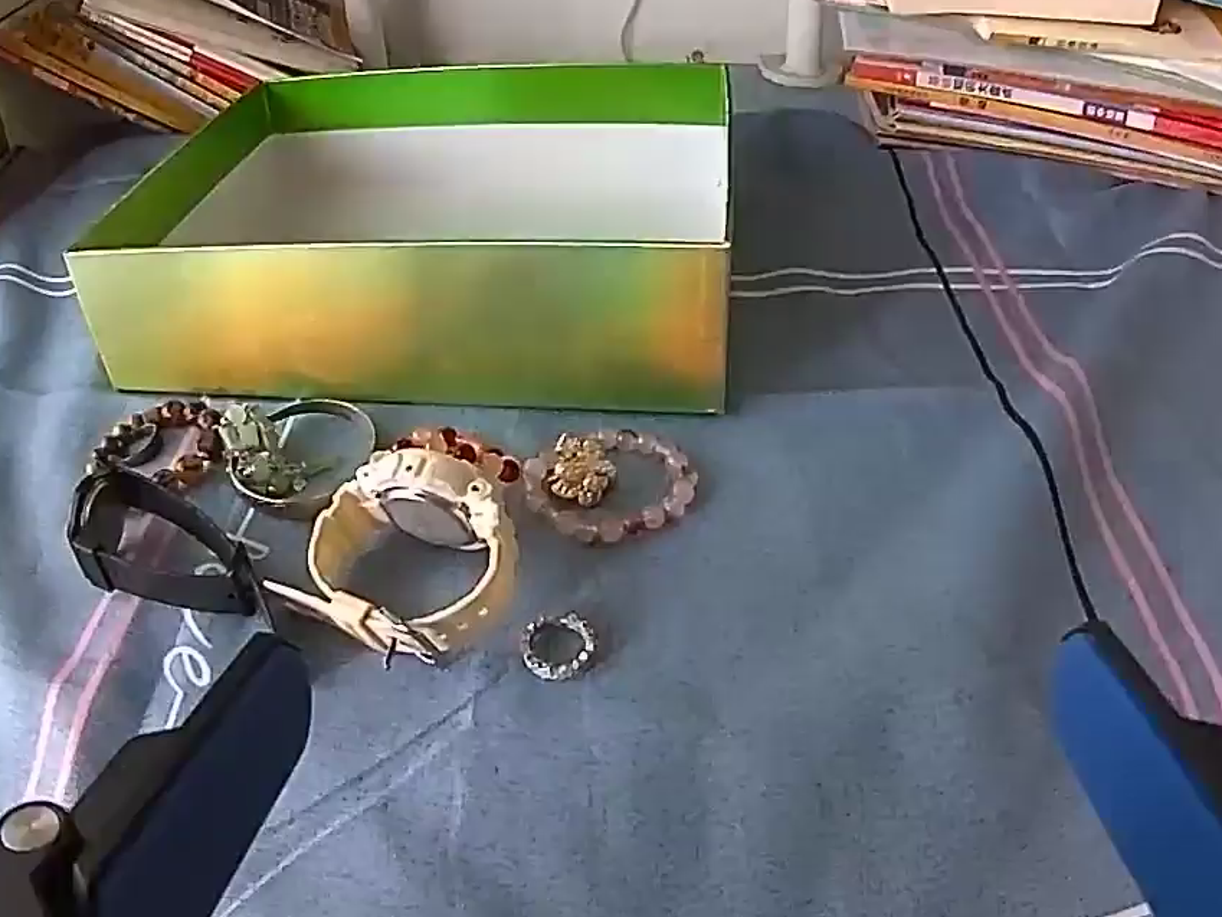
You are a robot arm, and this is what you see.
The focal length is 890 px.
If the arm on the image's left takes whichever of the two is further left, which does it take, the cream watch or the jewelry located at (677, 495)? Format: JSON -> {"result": "the cream watch"}
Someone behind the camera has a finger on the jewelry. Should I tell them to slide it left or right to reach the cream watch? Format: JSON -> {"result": "left"}
